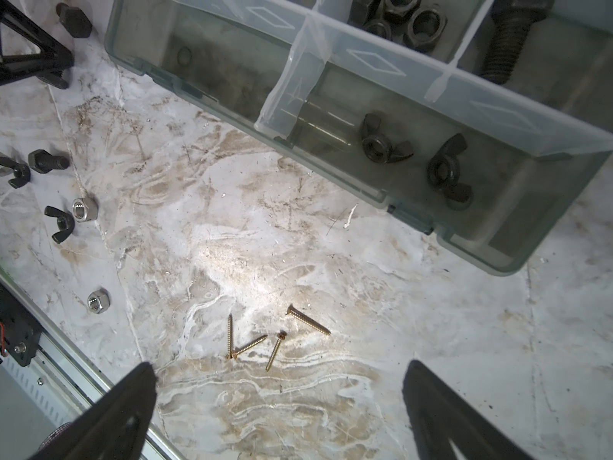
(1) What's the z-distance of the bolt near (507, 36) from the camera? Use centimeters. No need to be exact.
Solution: ~15 centimeters
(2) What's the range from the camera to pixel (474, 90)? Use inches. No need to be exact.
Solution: ~5 inches
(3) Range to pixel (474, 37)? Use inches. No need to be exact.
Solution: ~7 inches
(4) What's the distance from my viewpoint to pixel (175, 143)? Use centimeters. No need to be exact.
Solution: ~23 centimeters
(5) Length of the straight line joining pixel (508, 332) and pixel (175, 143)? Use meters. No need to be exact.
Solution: ~0.29 meters
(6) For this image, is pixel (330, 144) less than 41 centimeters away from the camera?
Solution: yes
